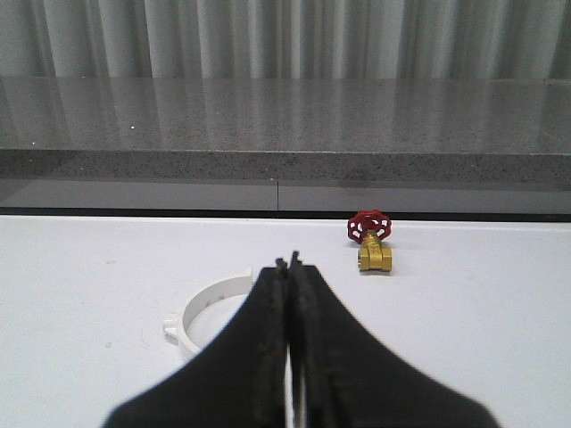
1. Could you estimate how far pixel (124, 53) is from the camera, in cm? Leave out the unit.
115.8
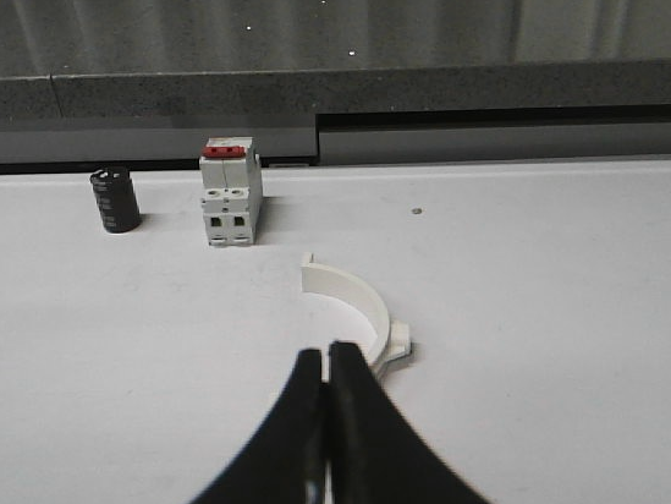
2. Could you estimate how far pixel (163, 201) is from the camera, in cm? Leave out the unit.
52.5
